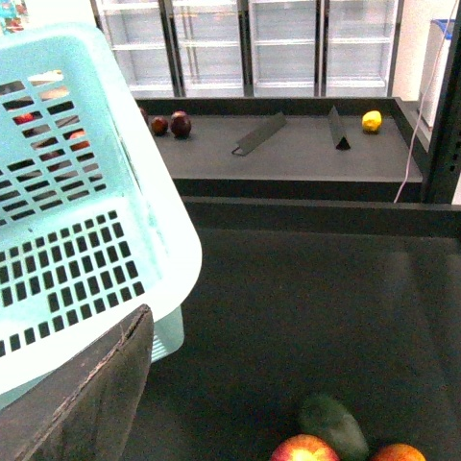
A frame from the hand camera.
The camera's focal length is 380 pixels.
<question>In the wrist camera image, which vertical direction is the dark green fruit at 331,423 from the basket at 59,192? Reply with down or up.</question>
<answer>Down.</answer>
<question>Would the dark green fruit at 331,423 need to be nudged right or left to be horizontally centred in the image?</question>
<answer>Left.</answer>
<question>is the basket at 59,192 right of your jaws? (yes/no)</question>
<answer>No.</answer>
<question>Is a 8 centimeters forward movement of the gripper going to overshoot the dark green fruit at 331,423 with the fingertips? (yes/no)</question>
<answer>No.</answer>
<question>Does moving the gripper forward 70 centimeters result in the fingertips stopping short of the basket at 59,192? (yes/no)</question>
<answer>No.</answer>
